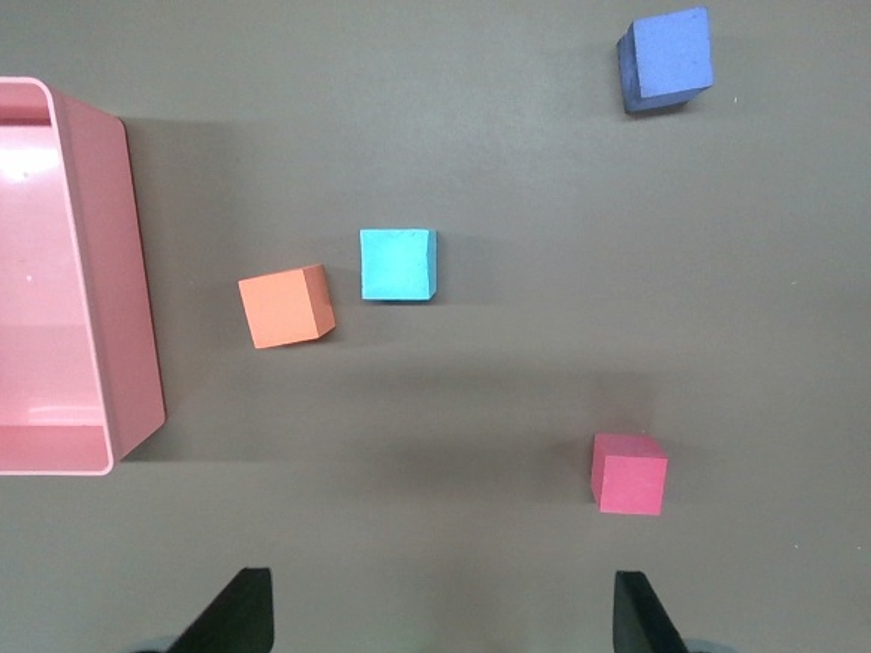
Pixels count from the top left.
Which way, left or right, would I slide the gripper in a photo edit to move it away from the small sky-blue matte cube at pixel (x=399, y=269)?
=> right
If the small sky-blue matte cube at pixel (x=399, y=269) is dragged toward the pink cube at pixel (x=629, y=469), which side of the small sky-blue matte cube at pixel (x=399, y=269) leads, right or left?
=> right
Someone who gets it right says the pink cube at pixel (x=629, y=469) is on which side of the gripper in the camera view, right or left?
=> right
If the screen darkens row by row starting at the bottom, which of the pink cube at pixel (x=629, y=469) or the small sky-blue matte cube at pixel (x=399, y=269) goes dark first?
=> the pink cube
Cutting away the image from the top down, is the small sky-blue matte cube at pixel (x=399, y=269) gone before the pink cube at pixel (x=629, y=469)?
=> yes
